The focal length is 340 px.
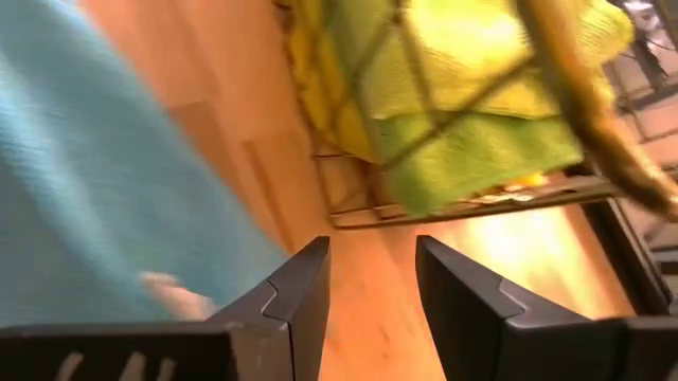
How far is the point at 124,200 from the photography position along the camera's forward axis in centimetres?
12.5

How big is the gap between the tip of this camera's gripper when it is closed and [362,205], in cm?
6.6

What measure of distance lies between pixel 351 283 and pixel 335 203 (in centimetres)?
3.8

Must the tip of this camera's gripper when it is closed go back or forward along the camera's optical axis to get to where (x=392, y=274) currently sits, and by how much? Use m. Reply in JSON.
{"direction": "forward", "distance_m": 0.061}

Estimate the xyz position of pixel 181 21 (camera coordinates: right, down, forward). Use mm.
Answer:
(-76, -79, 159)

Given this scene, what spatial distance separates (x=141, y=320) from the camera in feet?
0.381

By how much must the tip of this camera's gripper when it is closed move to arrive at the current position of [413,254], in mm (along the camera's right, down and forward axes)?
(26, 14, 71)

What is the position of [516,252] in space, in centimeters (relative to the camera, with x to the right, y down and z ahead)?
(11.0, 3.9, 21.8)

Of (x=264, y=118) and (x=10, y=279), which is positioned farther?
(x=264, y=118)

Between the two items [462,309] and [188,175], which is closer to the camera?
[462,309]

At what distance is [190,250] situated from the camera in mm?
130

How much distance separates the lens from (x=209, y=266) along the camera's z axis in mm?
132

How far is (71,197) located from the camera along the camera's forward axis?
11.8 centimetres

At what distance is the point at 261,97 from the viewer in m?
0.166

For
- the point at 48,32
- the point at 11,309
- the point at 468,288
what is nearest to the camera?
the point at 468,288

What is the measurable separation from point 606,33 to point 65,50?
8.89 inches

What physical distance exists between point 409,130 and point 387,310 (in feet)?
0.282

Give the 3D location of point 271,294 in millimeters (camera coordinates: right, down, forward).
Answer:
(-14, 20, 67)

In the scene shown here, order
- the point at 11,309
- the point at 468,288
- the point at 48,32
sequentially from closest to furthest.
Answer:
the point at 468,288, the point at 11,309, the point at 48,32

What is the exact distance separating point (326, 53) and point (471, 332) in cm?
12.6

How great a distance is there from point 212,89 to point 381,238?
10.7cm

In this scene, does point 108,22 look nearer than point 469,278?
No

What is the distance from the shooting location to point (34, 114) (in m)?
0.120

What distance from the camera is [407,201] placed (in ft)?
0.430

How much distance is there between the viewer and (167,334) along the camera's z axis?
0.035 meters

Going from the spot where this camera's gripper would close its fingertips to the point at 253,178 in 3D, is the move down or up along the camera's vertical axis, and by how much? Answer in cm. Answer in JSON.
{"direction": "up", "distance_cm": 2.4}
